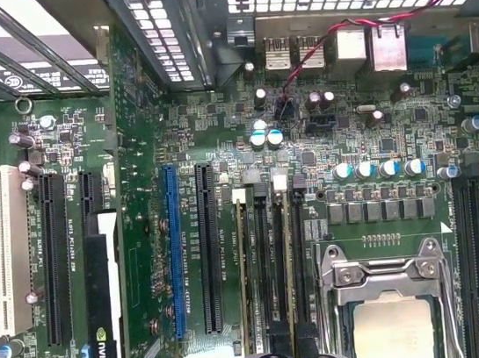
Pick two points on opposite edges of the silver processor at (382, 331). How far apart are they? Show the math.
Physical span ≈ 4.4 cm
Opposite edges: (353, 333), (434, 329)
Apparent span = √((434 − 353)² + (333 − 329)²) = 81 px
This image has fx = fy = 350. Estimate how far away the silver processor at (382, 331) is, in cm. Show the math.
Depth = focal length × physical span / apparent span = 350 × 4.4 / 81 = 19.0 cm
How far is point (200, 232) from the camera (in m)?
0.189
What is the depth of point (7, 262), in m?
0.172
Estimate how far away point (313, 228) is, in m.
0.193
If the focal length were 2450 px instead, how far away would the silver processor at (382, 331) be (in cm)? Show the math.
Depth = focal length × physical span / apparent span = 2450 × 4.4 / 81 = 133.1 cm
